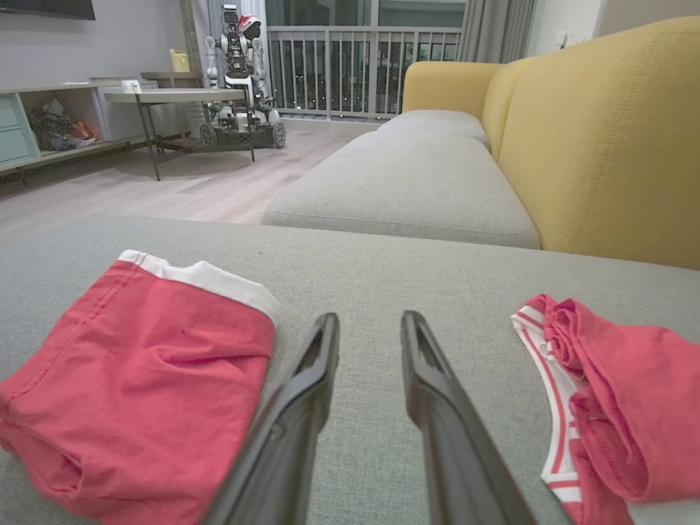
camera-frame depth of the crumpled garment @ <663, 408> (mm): 190
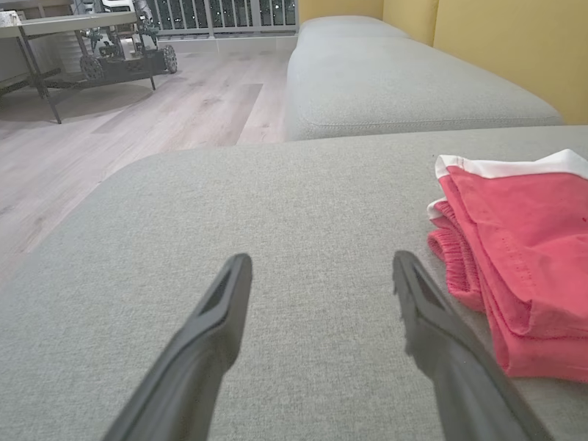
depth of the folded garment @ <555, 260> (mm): 203
